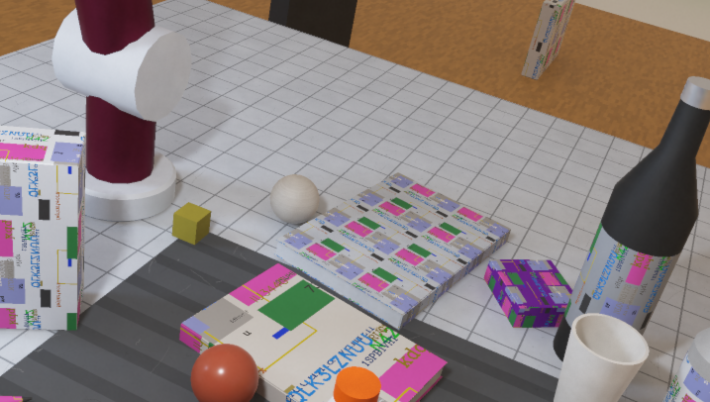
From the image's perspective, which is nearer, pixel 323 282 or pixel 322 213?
pixel 323 282

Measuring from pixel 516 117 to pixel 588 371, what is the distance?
0.700 meters

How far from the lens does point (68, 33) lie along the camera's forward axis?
822mm

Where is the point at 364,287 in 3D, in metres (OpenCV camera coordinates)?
(0.010, 0.088, 0.831)

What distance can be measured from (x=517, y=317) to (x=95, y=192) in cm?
46.3

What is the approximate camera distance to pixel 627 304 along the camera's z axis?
0.761 m

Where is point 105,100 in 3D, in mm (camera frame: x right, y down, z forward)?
(-257, -104, 839)

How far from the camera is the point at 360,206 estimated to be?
38.07 inches

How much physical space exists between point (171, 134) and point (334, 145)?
0.222 m

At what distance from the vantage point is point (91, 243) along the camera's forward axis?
0.848 metres

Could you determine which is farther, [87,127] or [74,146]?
[87,127]

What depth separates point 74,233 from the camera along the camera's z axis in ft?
2.218

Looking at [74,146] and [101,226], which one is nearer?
[74,146]

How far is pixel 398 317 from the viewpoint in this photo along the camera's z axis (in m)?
0.812

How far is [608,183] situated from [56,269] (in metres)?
0.801

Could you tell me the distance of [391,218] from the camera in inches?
37.66

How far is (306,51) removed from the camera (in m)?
1.426
